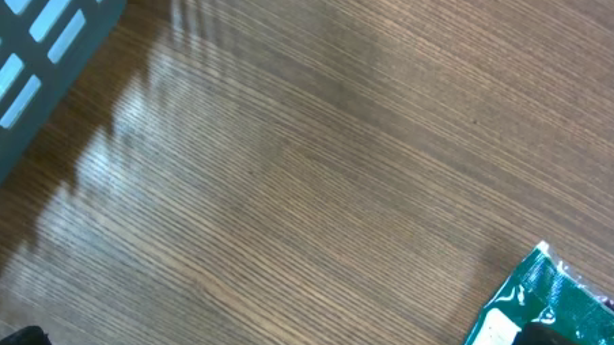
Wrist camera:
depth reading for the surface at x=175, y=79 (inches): 10
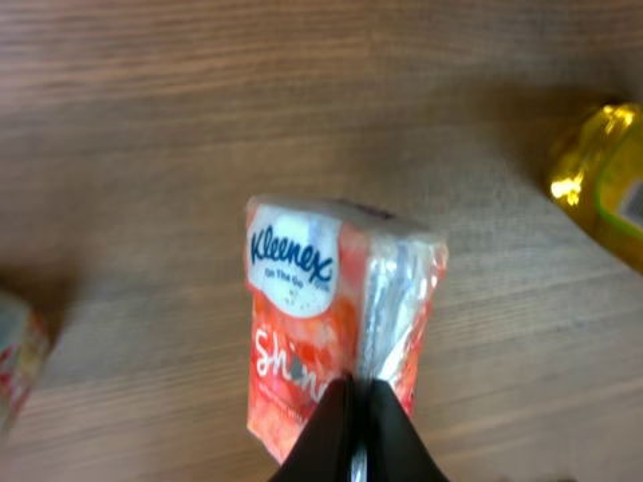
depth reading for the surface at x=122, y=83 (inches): 6
